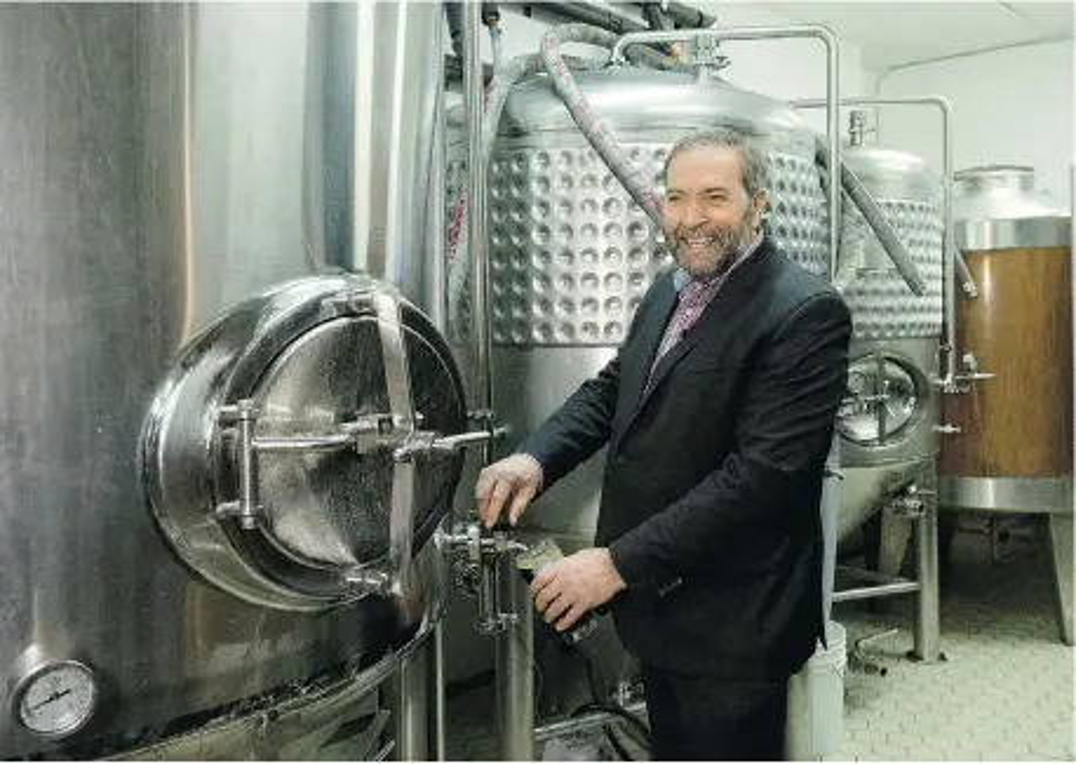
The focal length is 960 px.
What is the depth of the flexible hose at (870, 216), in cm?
209.8
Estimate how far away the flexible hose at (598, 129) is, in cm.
162.1
